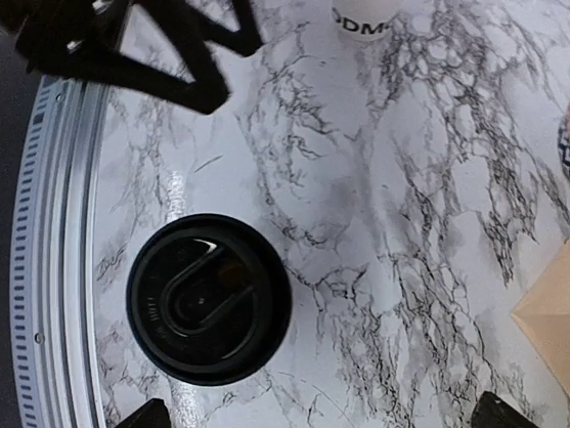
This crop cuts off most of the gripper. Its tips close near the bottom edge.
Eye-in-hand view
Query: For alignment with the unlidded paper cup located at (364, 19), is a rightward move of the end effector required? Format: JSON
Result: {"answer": true}
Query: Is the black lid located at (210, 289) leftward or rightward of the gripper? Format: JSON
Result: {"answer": "left"}
